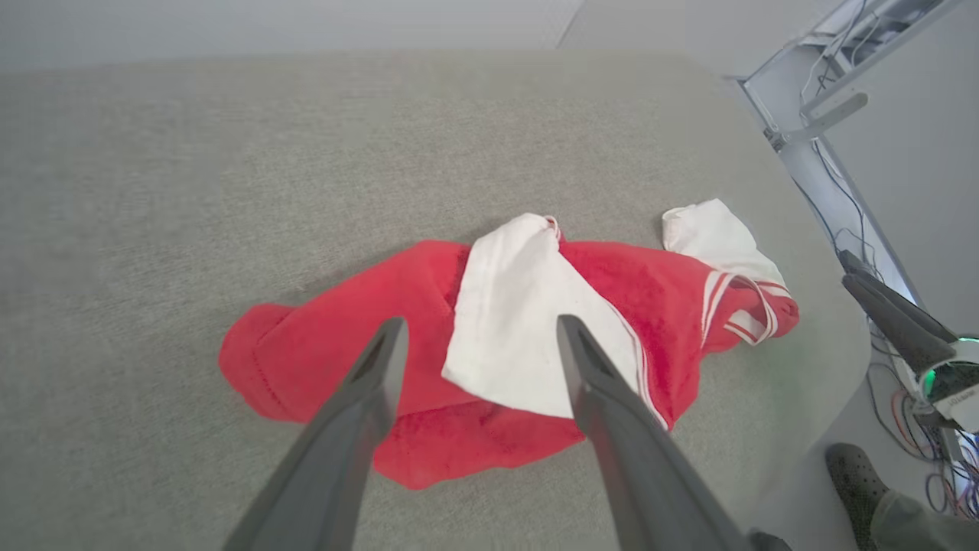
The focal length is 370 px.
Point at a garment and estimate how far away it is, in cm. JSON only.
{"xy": [321, 345], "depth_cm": 16.6}
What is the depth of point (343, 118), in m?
0.276
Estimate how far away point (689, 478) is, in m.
0.056
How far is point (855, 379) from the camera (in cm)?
40.1
